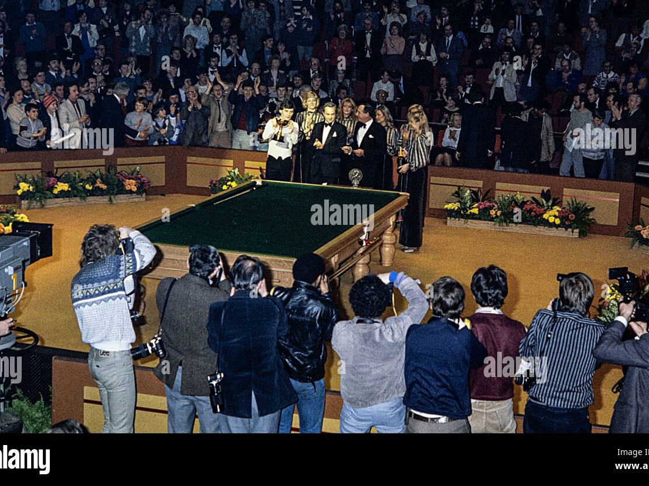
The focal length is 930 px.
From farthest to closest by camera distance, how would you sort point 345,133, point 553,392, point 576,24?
point 576,24 > point 345,133 > point 553,392

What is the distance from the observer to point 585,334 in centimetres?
556

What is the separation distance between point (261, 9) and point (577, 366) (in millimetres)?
15741

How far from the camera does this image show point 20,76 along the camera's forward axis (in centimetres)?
1787

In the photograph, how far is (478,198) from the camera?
15.6 m

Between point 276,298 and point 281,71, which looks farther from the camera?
point 281,71

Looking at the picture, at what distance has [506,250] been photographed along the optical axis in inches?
539

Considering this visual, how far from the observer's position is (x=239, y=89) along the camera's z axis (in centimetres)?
1763

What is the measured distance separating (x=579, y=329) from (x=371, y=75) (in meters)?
14.5

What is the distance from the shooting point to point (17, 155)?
15.5 m

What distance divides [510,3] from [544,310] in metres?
15.4

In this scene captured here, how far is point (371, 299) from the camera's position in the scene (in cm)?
547

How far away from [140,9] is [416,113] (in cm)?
949

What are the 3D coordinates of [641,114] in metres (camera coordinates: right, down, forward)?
(5.37, -2.18, 15.61)

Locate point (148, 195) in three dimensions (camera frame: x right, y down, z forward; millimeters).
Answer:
(-3212, -870, 16940)

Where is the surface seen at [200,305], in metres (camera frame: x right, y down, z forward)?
(-0.80, 0.40, 5.95)

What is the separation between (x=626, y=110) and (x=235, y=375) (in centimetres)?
1191

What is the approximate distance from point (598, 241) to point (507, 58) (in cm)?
511

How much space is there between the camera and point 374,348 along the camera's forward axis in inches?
219

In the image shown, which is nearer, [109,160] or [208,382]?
[208,382]

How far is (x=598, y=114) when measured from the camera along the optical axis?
15989 mm

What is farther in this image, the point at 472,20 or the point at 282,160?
the point at 472,20

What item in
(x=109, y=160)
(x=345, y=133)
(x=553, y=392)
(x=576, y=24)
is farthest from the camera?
(x=576, y=24)
